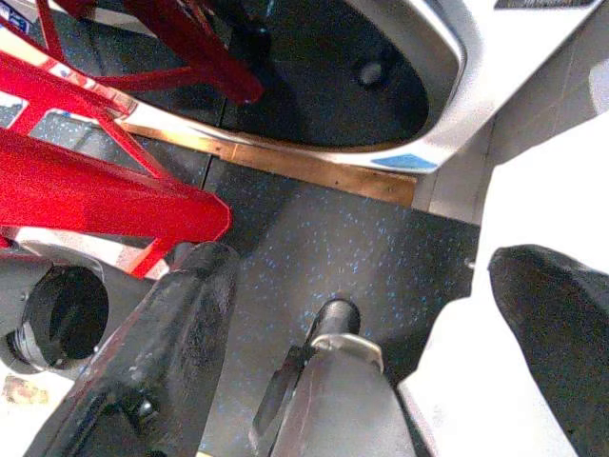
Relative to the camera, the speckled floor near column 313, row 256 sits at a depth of 24.6in.
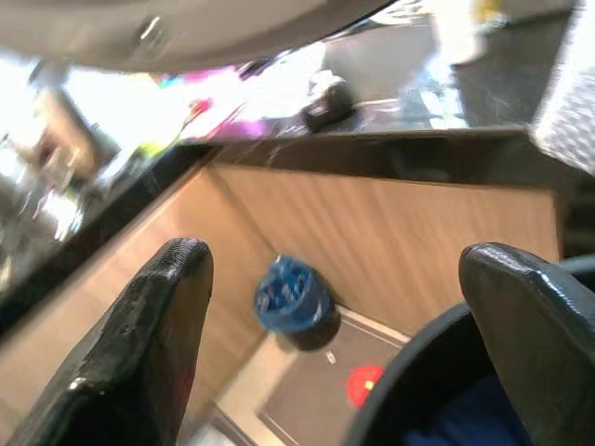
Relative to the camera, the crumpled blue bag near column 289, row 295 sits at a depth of 46.3in.
